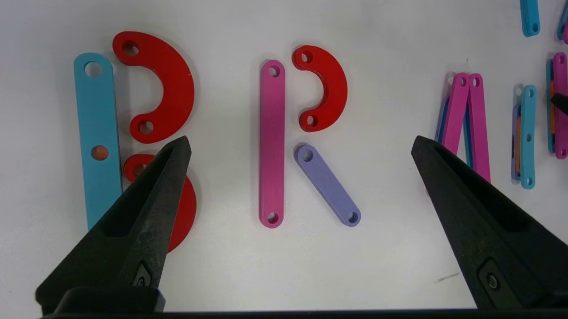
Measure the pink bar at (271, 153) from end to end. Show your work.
Physical span ≈ 13.0 cm
Endpoints: (271, 227), (272, 60)
Apparent span = √((272 − 271)² + (227 − 60)²) = 167 px
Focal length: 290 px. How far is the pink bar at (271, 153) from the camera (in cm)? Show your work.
Depth = focal length × physical span / apparent span = 290 × 13.0 / 167 = 22.6 cm
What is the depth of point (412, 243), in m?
0.286
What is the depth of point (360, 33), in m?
0.252
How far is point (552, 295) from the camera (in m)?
0.061
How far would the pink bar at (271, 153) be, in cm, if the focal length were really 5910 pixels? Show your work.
Depth = focal length × physical span / apparent span = 5910 × 13.0 / 167 = 460.1 cm
